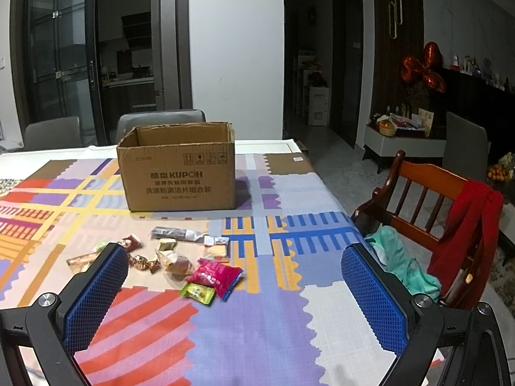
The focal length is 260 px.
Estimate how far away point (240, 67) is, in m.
1.54
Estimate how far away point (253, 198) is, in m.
0.58
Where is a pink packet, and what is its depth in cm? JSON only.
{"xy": [215, 275], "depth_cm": 33.9}
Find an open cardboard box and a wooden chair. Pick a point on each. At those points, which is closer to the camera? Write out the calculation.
Open cardboard box: at (178, 167), depth: about 48.6 cm
Wooden chair: at (428, 177), depth: about 55.4 cm
Depths: 48.6 < 55.4
Closer to the camera: open cardboard box
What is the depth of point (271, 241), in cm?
44.5
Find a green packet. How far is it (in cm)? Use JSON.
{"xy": [197, 293], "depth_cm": 32.7}
